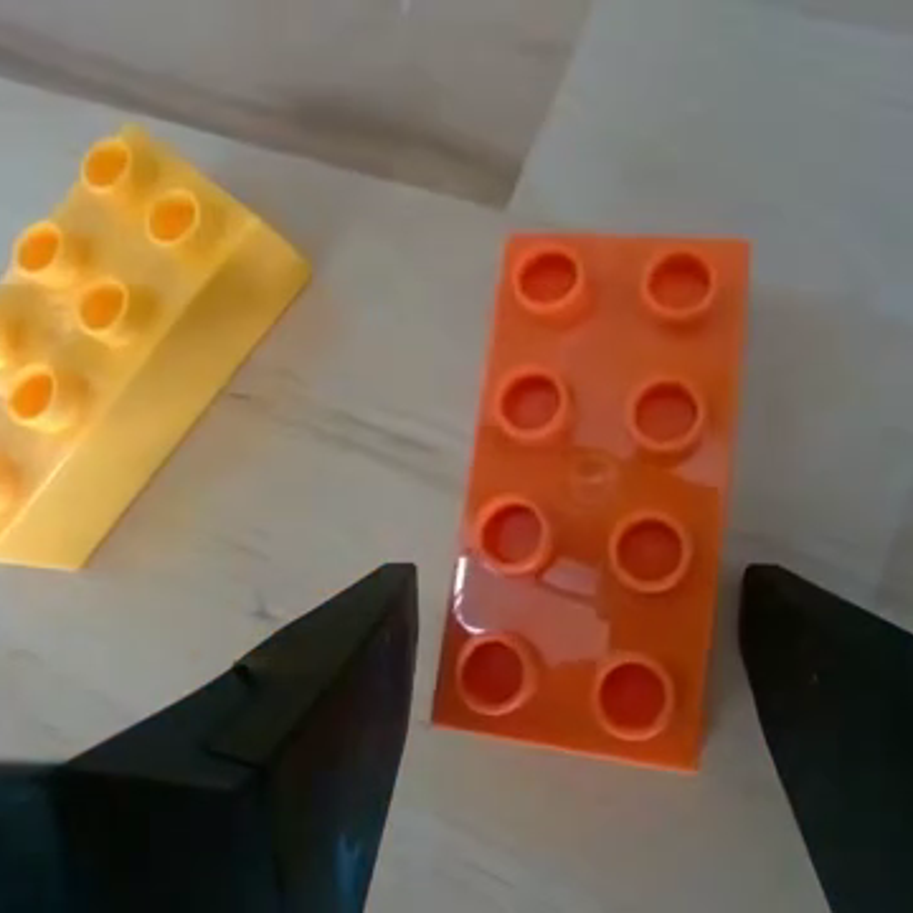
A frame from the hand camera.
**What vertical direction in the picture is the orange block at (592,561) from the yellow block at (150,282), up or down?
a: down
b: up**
a

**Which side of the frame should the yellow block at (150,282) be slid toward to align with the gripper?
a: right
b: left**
a

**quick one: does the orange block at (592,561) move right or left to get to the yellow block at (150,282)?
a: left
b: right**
a

